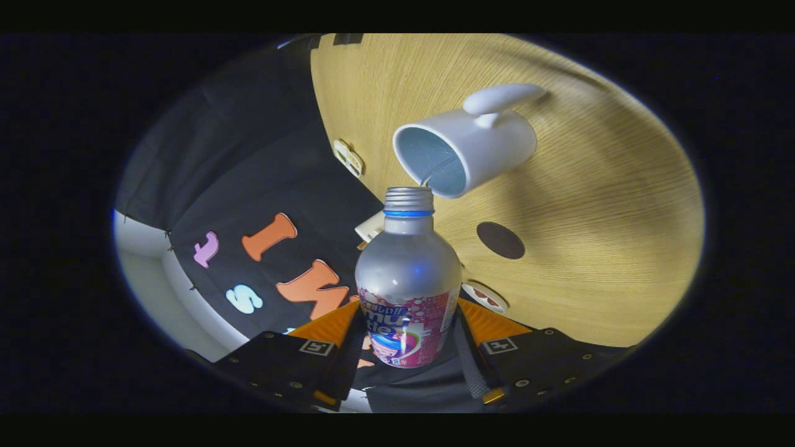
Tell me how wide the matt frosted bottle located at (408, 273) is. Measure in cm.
6 cm.
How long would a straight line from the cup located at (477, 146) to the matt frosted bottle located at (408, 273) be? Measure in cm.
9 cm.
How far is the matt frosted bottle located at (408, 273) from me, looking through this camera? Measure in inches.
4 in.
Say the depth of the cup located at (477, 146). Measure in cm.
11 cm.
